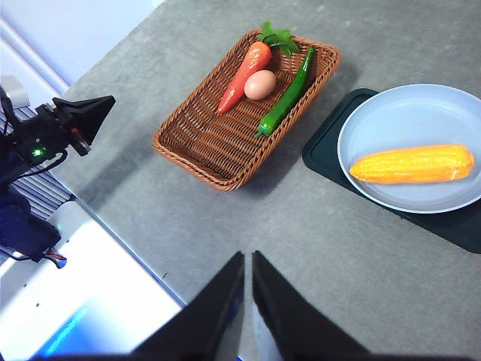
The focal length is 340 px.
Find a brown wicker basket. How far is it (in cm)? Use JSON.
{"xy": [204, 154], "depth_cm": 55.7}
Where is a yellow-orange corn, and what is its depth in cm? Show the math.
Position in the image: (412, 165)
Edge pixels: (411, 148), (413, 183)
Span in pixels = √((413 − 411)² + (183 − 148)²) = 35 px
True span ≈ 4.3 cm
Depth = focal length × true span ÷ span in pixels = 340 × 4.3 ÷ 35 = 41.8 cm
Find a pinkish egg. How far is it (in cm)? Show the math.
Position in the image: (261, 84)
Edge pixels: (245, 84), (275, 84)
Span in pixels = 275 − 245 = 30 px
True span ≈ 5.0 cm
Depth = focal length × true span ÷ span in pixels = 340 × 5.0 ÷ 30 = 56.7 cm
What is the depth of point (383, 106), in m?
0.489
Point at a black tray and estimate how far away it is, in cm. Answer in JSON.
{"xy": [325, 147], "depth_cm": 50.3}
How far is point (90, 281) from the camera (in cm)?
51.5
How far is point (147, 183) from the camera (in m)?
0.577
